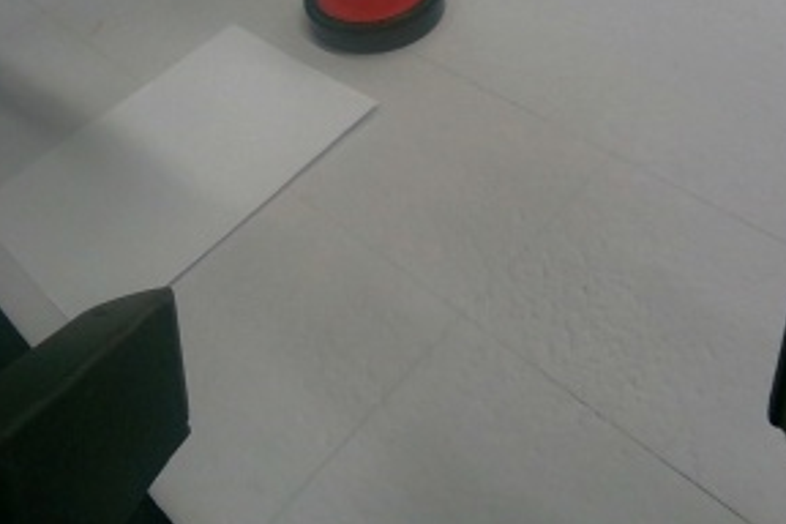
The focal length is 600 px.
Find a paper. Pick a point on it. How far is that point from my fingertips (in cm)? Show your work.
Where the fingertips would meet: pixel (468, 306), depth ~ 11.2 cm
Paper: pixel (118, 208), depth ~ 24.4 cm
Forward = object depth - fingertip depth = 24.4 - 11.2 = 13.2 cm
Right of the fingertips ~ -13.4 cm
Down from the fingertips ~ -3.3 cm
Distance = sqrt(forward**2 + right**2 + down**2) = sqrt(13.2**2 + (-13.4)**2 + (-3.3)**2) = 19.1 cm
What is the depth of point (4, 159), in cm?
26.7
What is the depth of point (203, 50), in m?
0.294
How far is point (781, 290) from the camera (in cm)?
19.6
